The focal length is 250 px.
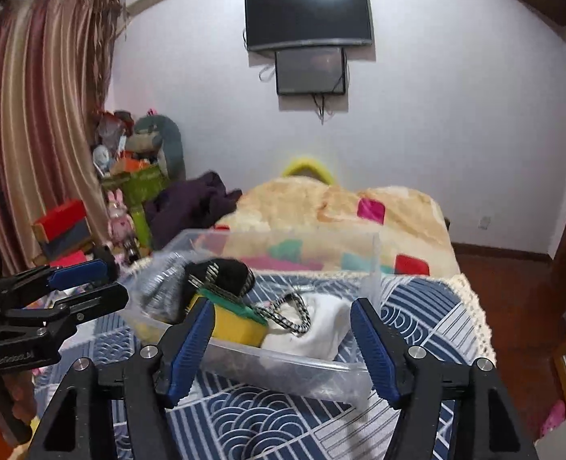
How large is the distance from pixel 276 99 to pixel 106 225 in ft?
4.867

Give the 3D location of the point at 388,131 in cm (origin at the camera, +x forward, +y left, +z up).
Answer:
(129.5, -62.0, 58.4)

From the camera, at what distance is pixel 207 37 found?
1261 mm

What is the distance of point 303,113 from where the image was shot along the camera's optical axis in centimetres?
138.6

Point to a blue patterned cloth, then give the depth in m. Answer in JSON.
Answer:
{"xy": [272, 430], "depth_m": 0.153}

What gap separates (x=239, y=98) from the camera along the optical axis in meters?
1.434

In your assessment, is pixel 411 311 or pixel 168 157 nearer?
pixel 411 311

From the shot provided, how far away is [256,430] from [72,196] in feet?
6.338

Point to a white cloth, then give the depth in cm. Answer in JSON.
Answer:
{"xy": [312, 333], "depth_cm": 17.7}

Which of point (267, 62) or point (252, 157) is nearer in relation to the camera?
point (267, 62)

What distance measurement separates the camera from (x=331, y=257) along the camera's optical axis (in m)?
0.294

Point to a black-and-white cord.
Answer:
[288,317]

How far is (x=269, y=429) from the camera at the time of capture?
0.154 m

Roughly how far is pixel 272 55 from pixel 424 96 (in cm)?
93.5

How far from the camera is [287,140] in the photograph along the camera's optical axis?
1.489 m

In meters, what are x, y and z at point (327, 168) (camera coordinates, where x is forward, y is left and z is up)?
(1.508, -0.277, 0.383)

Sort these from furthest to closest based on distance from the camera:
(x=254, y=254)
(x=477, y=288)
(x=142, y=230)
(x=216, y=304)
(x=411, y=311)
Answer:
1. (x=477, y=288)
2. (x=142, y=230)
3. (x=254, y=254)
4. (x=411, y=311)
5. (x=216, y=304)

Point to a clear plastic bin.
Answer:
(300,371)

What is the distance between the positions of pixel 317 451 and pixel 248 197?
2.608ft

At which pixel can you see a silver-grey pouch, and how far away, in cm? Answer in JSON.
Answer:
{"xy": [159, 289], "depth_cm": 21.3}

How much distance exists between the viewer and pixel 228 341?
0.162m

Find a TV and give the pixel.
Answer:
[308, 17]

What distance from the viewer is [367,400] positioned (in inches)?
6.57
